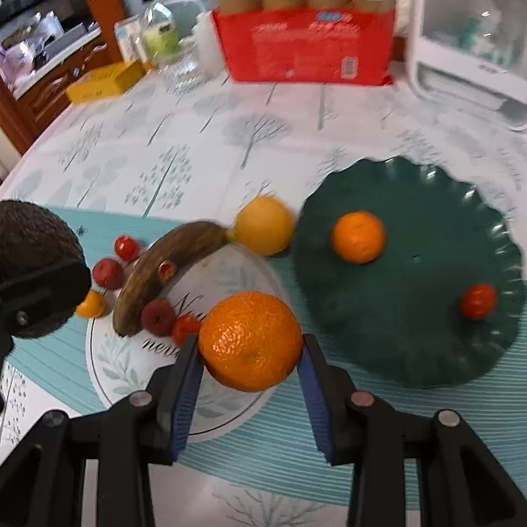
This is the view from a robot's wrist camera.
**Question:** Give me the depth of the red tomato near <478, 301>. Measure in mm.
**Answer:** I'd estimate 197 mm.

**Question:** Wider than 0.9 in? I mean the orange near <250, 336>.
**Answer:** yes

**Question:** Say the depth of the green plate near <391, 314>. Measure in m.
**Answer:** It's 0.230 m away.

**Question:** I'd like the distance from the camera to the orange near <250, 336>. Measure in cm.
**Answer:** Looks like 10.3 cm.

